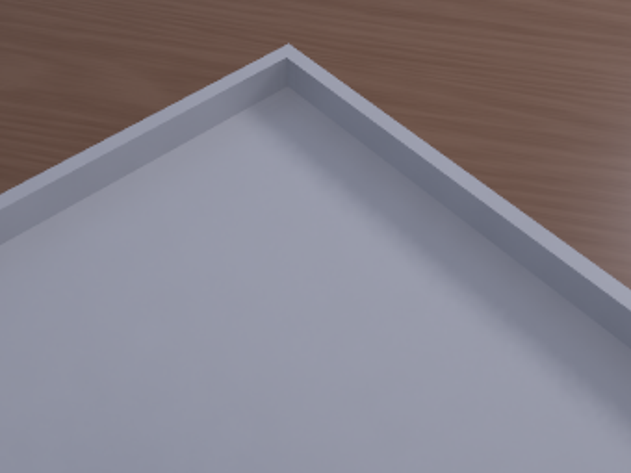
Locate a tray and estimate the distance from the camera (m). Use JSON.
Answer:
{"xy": [281, 386], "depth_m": 0.169}

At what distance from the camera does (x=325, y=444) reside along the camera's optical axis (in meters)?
0.160

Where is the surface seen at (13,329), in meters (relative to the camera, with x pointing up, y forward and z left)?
(-0.025, 0.180, 0.081)

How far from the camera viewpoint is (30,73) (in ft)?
0.829

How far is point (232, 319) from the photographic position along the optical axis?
182 millimetres

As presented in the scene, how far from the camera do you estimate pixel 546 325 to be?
180 mm

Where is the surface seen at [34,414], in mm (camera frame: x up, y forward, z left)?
(-44, 164, 69)

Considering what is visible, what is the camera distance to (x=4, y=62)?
257mm

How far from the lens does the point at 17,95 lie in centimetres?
24.5

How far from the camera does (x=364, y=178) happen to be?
0.214 m

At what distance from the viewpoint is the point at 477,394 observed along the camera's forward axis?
0.168 m
